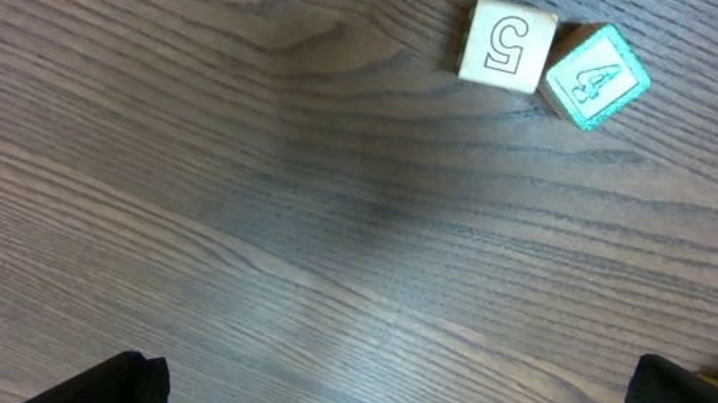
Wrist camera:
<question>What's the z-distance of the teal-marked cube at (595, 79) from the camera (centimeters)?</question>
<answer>17.4 centimeters</answer>
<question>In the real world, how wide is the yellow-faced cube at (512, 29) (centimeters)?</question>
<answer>3.1 centimeters</answer>
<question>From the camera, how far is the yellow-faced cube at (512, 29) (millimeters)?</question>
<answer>172 millimeters</answer>
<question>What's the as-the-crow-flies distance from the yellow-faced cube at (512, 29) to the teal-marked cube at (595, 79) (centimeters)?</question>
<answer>3.7 centimeters</answer>
